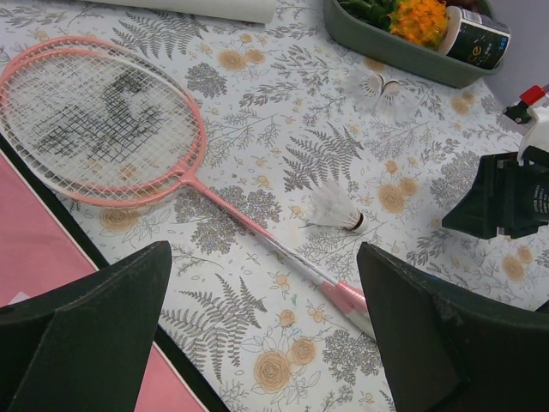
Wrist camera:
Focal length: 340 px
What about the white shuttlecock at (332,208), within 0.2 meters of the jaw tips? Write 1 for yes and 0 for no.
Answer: 0
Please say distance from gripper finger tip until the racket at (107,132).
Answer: 0.337 meters
